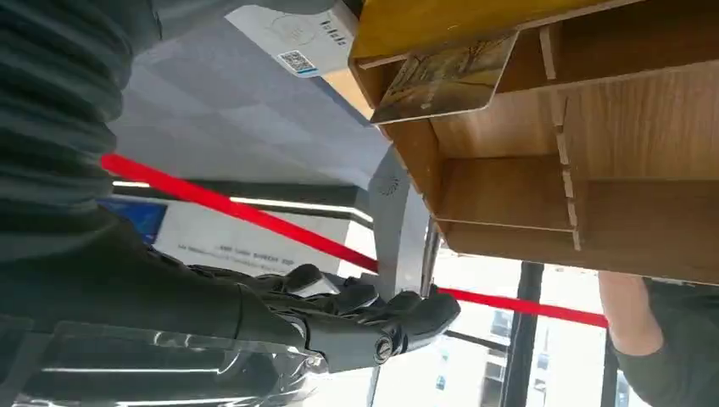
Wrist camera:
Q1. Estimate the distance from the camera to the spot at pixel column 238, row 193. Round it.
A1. 400 centimeters.

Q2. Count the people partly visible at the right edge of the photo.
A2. There is one person partly visible.

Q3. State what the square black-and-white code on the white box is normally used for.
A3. It is normally scanned with a phone or reader to open a link or get information.

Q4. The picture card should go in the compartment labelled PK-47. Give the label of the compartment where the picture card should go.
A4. The picture card should go in the compartment labelled PK-47.

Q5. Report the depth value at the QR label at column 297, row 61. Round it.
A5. 28 centimeters.

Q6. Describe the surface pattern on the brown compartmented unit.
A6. It has a wood-grain pattern.

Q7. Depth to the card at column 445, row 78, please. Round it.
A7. 15 centimeters.

